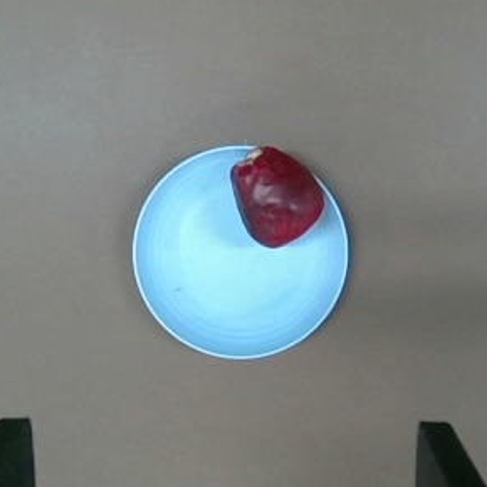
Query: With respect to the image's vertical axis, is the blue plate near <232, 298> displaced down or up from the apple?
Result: down
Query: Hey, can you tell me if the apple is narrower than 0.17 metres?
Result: yes
